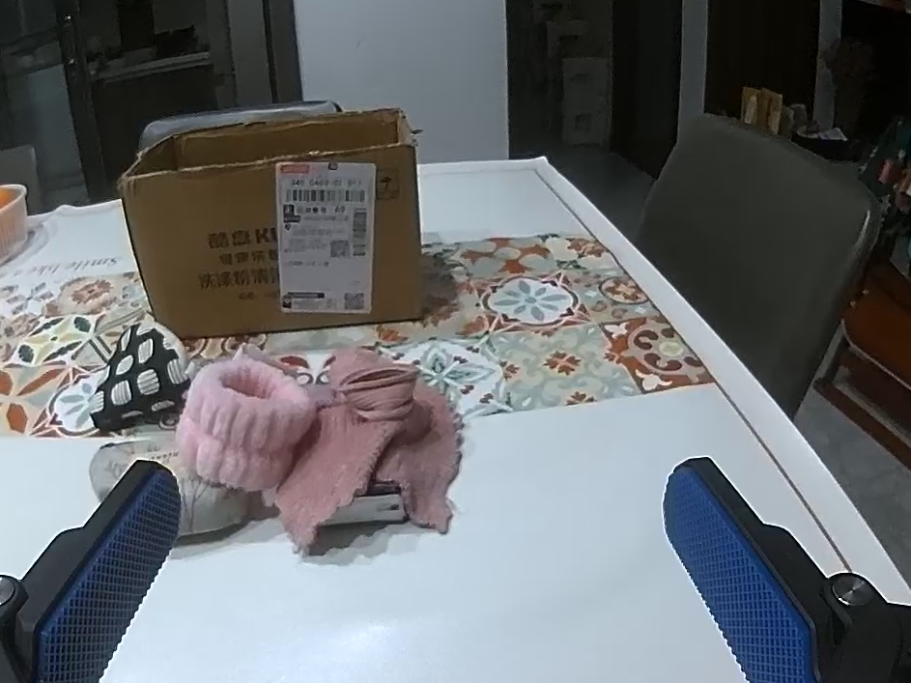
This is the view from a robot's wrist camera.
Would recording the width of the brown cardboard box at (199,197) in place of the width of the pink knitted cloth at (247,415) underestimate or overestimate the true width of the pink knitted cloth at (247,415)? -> overestimate
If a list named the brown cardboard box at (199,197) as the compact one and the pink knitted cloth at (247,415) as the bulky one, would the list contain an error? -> yes
